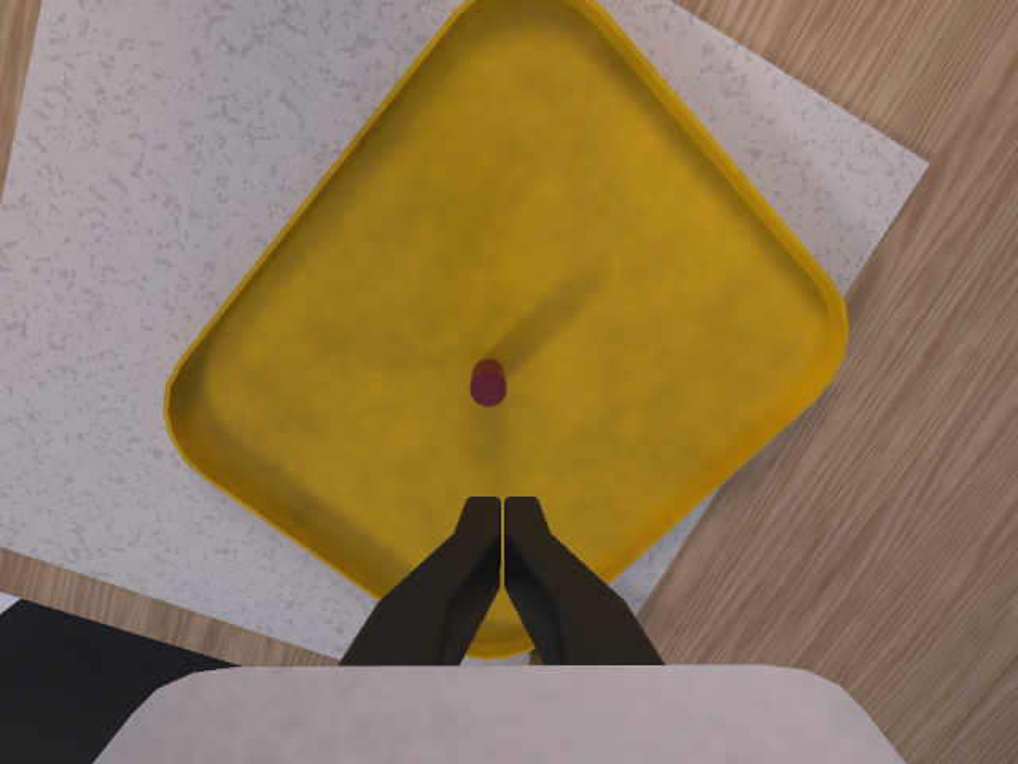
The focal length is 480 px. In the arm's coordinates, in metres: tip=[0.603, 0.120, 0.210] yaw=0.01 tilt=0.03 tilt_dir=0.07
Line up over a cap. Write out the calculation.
Cap: at (489, 382)
Going straight down, the gripper lands at: (495, 389)
Offset right in the image ≈ -0.004 m
Offset up in the image ≈ 0.012 m
Image right, in the arm's axes = (cos(yaw), sin(yaw)) = (cos(0.01), sin(0.01)) = (1.000, 0.010)
Image up, in the arm's axes = (-sin(yaw), cos(yaw)) = (-0.010, 1.000)
Move = offset right * image right + offset up * image up = -0.004 * (1.000, 0.010) + 0.012 * (-0.010, 1.000) = (-0.004, 0.012) m
Goal = tip + move = (0.603, 0.120) + (-0.004, 0.012) = (0.599, 0.132) m
Distance to move = sqrt((-0.004)^2 + 0.012^2) = 0.013 m
Lined up before moving (within 0.02 m)? 0.013 < 0.02, so yes
